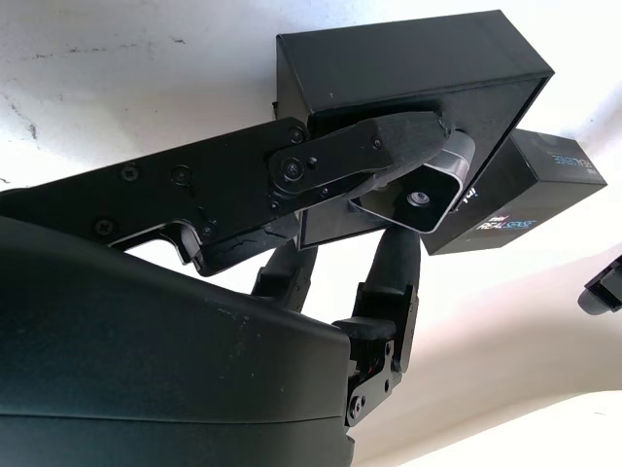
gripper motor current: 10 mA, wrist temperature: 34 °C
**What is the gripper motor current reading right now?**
The gripper motor current is 10 mA.

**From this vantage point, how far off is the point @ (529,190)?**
21.3 centimeters

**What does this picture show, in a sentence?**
A black robotic gripper holds a small silver-and-black device in front of two black boxes on a whitish surface.

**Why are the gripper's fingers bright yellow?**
They aren't yellow; they're black.

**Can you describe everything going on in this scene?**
A black robotic gripper is holding a small silver-edged device with a dark front and a round lens-like circle. Behind it are two black boxes, one with colourful printing on its side, resting on a pale, scuffed surface. Another dark piece of equipment pokes in at the right edge.

